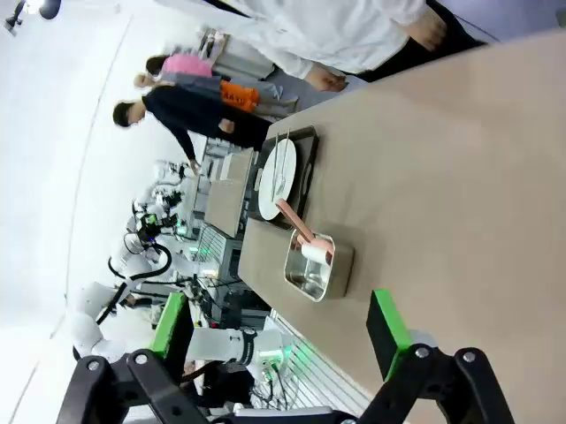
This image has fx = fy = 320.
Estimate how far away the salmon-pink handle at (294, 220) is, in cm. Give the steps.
Actual size ≈ 10.6 cm
Edge pixels: (277, 200), (311, 240)
Size in the image = √((311 - 277)² + (240 - 200)²) = 52 px
Distance = focal length · actual size / size in the image = 320 · 10.6 / 52 = 65.2 cm
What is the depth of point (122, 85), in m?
4.224
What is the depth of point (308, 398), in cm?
87.1
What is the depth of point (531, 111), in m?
0.312
